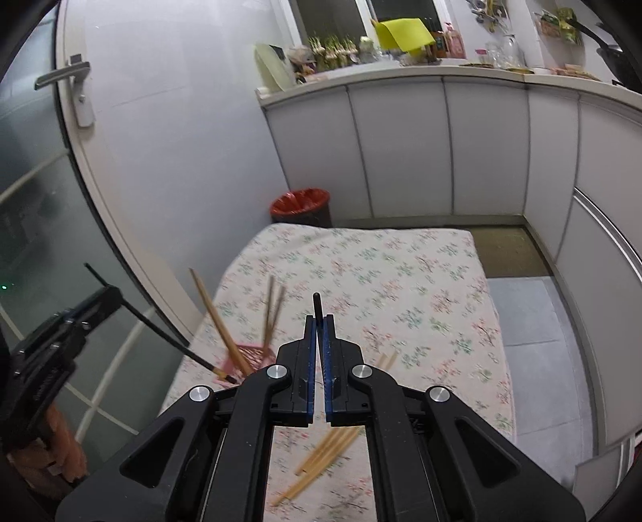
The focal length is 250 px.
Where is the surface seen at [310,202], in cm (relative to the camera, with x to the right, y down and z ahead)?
(-4.5, -26.6, 107.3)

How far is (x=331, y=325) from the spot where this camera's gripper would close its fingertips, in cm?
1.7

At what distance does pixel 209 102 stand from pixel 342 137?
0.568 meters

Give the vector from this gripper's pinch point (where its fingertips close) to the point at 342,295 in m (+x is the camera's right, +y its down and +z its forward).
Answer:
(0.043, 0.031, 0.373)

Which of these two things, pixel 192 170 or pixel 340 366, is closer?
pixel 340 366

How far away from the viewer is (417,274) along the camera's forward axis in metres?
0.490

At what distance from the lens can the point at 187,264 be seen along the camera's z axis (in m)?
0.642

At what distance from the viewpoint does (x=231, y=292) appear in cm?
56.6

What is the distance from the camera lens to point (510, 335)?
1.935ft

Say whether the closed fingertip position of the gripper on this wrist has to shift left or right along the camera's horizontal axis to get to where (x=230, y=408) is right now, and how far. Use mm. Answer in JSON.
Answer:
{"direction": "left", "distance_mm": 31}

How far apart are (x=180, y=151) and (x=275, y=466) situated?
30.59 inches

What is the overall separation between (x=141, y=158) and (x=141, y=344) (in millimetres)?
449

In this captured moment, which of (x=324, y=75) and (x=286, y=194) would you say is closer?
(x=286, y=194)

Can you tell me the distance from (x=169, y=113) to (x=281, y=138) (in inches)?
23.45

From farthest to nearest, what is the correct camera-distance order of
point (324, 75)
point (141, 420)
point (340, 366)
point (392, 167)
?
point (324, 75) > point (392, 167) > point (141, 420) > point (340, 366)

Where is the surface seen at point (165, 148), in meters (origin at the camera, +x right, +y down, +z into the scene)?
(-0.431, -0.315, 0.534)

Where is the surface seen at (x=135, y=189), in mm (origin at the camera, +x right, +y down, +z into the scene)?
(-456, -178, 462)

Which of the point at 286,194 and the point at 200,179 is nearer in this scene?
the point at 200,179

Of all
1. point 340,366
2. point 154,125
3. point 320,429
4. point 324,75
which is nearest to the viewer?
point 340,366

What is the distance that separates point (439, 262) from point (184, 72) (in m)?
0.927

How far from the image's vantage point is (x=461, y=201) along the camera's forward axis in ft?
3.226

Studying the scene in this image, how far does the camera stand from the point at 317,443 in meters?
0.278

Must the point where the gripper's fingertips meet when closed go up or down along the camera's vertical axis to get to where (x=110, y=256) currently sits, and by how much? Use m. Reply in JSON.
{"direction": "up", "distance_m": 0.048}

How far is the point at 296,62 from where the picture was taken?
46.01 inches

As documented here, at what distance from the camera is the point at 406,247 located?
0.564 meters

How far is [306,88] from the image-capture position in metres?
0.846

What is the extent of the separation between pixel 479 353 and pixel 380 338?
0.570 ft
